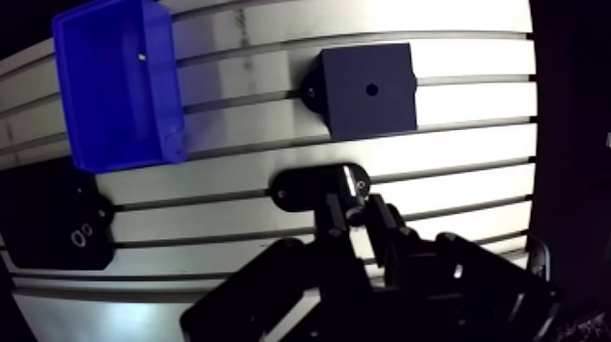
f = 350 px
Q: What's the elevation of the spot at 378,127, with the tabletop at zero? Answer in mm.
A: 70 mm
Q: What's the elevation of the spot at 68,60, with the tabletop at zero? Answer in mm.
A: 68 mm
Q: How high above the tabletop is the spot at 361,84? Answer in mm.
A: 71 mm
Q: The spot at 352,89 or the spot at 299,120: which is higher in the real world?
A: the spot at 352,89
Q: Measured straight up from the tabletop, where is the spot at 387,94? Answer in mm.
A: 70 mm
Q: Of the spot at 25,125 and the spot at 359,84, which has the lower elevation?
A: the spot at 25,125
